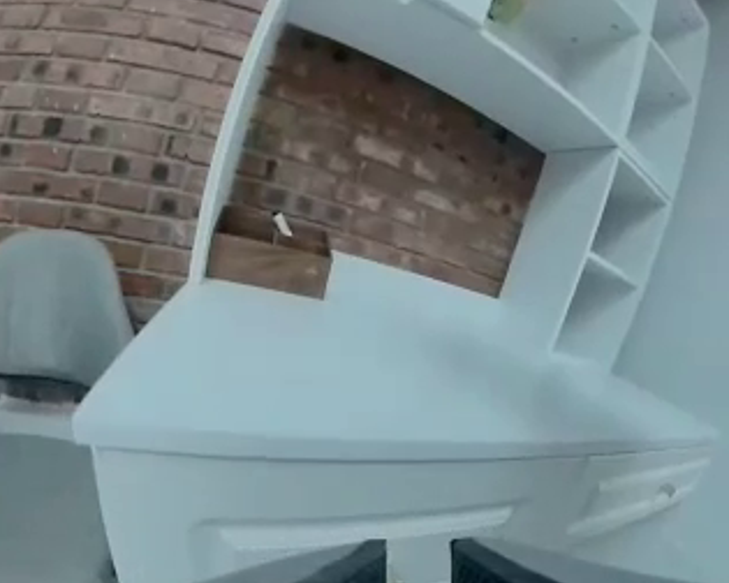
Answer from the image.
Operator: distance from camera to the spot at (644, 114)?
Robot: 854 millimeters
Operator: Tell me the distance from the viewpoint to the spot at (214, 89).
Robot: 709 millimeters
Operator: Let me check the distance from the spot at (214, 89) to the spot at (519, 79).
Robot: 606 millimeters
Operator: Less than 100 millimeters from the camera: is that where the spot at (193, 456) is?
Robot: no
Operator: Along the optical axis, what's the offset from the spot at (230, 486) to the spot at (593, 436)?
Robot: 107 millimeters
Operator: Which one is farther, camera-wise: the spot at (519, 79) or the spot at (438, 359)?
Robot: the spot at (519, 79)
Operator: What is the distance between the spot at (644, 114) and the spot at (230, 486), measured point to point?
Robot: 1322 millimeters
